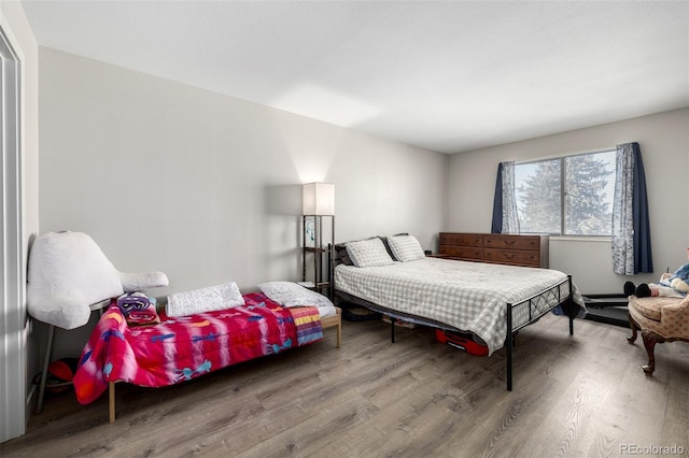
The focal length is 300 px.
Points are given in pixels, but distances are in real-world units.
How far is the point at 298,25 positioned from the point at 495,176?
4.25 meters

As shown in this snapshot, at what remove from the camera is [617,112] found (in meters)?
3.56

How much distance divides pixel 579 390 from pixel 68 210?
13.0ft

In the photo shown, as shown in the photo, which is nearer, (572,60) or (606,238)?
(572,60)

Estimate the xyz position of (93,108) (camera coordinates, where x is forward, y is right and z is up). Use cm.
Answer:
(242, -203, 98)

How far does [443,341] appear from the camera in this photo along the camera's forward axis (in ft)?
9.52

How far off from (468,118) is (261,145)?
257 cm

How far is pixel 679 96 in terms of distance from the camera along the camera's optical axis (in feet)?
10.3

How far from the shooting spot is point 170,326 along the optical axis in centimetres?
210

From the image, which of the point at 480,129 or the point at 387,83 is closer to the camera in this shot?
the point at 387,83

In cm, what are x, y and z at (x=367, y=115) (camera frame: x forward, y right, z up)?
(365, 28, 138)

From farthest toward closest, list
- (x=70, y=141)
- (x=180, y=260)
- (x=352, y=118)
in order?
(x=352, y=118) → (x=180, y=260) → (x=70, y=141)

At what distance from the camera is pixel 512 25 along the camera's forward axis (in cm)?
199

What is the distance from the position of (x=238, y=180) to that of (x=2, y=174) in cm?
175

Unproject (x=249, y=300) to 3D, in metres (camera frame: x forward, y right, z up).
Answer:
(2.86, -0.91, -0.68)

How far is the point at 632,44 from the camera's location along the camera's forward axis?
220 cm

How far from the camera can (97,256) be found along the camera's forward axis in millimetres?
2143

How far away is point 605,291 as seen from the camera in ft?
13.2

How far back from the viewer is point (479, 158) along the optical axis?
17.4 ft

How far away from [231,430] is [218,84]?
9.27ft

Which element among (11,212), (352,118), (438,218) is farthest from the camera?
(438,218)

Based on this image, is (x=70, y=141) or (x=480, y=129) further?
(x=480, y=129)

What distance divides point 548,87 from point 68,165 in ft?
13.9
